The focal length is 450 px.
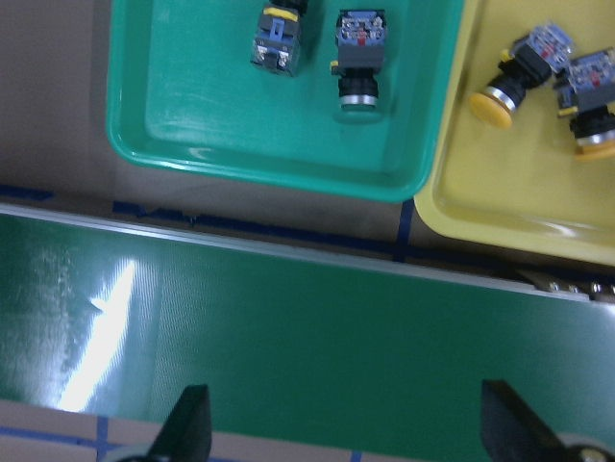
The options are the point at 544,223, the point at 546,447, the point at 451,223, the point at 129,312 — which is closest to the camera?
the point at 546,447

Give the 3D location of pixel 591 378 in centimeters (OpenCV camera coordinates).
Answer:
(20.9, 10.9, 32.9)

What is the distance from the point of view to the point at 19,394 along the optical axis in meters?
0.338

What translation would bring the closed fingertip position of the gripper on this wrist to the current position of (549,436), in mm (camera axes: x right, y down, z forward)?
(48, -7, -50)

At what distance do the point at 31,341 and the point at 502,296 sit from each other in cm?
34.5

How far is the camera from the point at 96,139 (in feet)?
1.199

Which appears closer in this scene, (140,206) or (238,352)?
(238,352)

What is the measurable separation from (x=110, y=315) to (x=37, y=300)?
54mm

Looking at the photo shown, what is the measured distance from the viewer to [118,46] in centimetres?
32.7

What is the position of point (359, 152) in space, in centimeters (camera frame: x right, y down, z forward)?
(4.0, -6.3, 35.9)

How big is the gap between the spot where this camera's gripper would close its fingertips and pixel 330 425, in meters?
0.202

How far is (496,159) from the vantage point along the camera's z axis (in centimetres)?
36.4

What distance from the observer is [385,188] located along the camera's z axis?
0.340 metres

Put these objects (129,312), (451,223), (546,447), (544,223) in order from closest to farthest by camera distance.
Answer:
(546,447) → (129,312) → (451,223) → (544,223)

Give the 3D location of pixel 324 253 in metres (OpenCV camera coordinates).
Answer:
(0.011, 0.017, 0.331)

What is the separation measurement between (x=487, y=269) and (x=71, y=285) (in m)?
0.331

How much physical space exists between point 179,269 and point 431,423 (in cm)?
22.1

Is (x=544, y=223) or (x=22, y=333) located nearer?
(x=22, y=333)

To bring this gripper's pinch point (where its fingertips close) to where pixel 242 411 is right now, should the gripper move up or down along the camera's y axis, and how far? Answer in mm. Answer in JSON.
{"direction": "down", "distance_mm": 79}

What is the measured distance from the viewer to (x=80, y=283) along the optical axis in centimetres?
32.0

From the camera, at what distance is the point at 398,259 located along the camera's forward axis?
384mm

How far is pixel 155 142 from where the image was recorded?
1.170ft

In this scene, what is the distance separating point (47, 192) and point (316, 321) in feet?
0.826

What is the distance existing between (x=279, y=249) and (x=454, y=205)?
0.502 feet

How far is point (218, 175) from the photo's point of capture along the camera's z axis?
1.124 ft

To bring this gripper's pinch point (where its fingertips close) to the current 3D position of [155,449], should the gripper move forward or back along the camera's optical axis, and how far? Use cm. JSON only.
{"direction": "back", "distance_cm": 5.0}

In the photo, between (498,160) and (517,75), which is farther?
(498,160)
